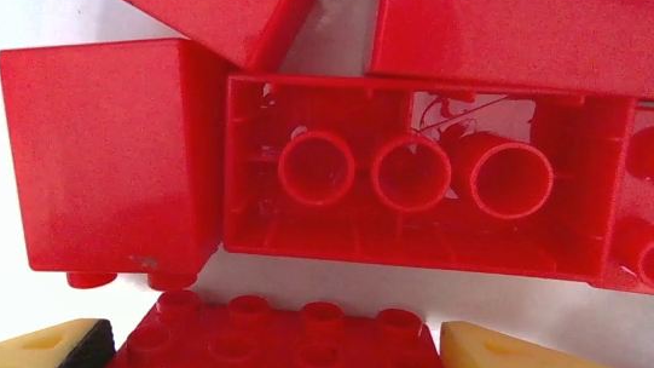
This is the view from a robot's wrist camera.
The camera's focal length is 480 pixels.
[request] Which direction, left or right, would you tug the red lego near (117, 121) to get it farther from the middle of the image?
[reply] Left
[request] A card covers exactly one half of the image, left or right. Which half must it be if the bright red rectangular plastic brick near (429, 174) is showing?
[reply] Left
[request] If your gaze crosses the photo side to side and lands on the red lego near (117, 121) earlier than the bright red rectangular plastic brick near (429, 174), which edge is it heading toward, left or right?
[reply] Right
